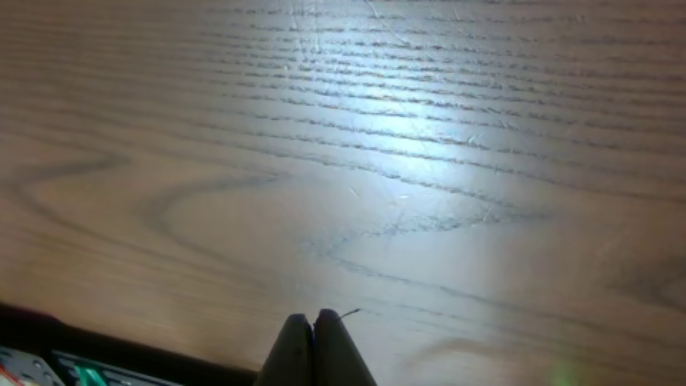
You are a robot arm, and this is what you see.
* **the spot at (135, 378) depth:** 15 inches
* **the wooden table @ (430, 137) distance from lens:** 7 inches
* **Euclidean distance the spot at (135, 378) to the wooden table @ (430, 137):** 13 inches
* **closest to lens, the spot at (355, 190) or the spot at (75, 239):** the spot at (355, 190)
* **the spot at (576, 63) distance from lens:** 6 inches
